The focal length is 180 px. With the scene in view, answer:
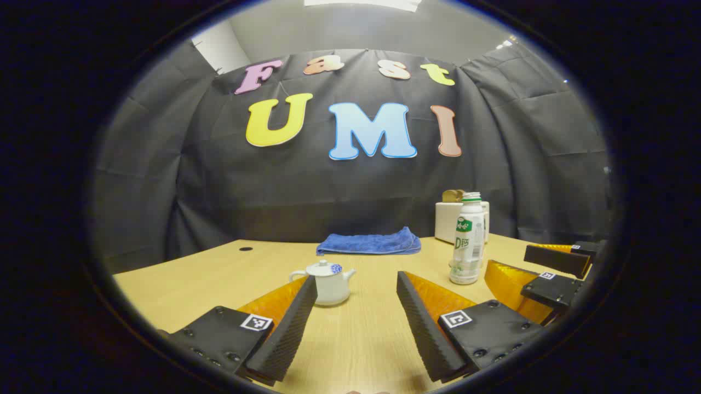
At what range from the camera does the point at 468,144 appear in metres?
0.705

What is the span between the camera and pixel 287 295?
0.101 meters

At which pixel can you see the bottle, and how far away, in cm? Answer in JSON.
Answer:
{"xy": [468, 241], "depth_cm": 27.5}

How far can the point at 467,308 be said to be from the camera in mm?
63

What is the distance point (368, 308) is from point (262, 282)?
10.05 inches

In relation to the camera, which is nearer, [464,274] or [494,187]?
[464,274]

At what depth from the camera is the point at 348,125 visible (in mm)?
693

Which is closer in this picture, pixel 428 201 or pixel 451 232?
pixel 451 232

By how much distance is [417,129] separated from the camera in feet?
2.297

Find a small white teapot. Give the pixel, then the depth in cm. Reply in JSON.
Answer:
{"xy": [329, 282], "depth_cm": 25.8}

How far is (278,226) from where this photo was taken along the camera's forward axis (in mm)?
715

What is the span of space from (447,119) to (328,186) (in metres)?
0.717

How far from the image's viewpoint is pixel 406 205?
0.702 m

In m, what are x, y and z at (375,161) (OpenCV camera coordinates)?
(0.098, -0.193, 0.695)

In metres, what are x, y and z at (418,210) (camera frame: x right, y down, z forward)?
(0.282, 0.038, 0.703)

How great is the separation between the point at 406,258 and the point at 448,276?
174 millimetres

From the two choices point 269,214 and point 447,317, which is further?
point 269,214

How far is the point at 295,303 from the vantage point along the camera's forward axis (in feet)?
0.299

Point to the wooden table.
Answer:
[355, 345]

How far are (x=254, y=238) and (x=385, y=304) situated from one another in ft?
2.317
